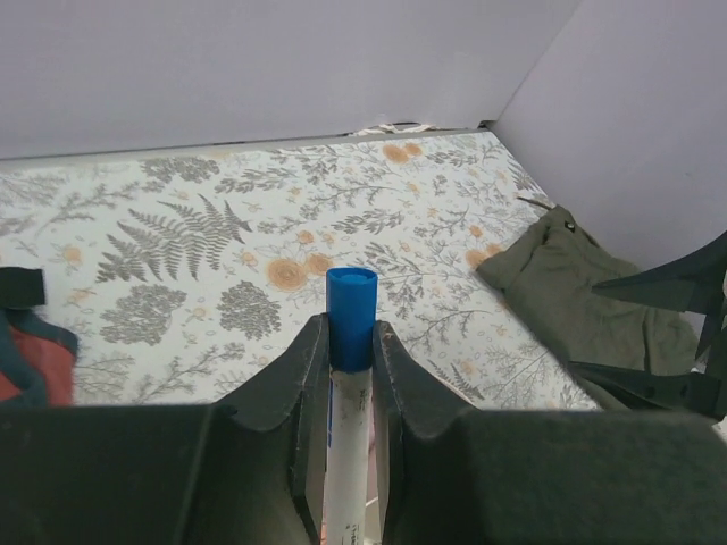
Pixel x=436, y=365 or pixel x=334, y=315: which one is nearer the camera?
pixel x=334, y=315
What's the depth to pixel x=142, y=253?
412 millimeters
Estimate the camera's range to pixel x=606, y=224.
713 millimeters
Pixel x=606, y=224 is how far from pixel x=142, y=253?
676 millimeters
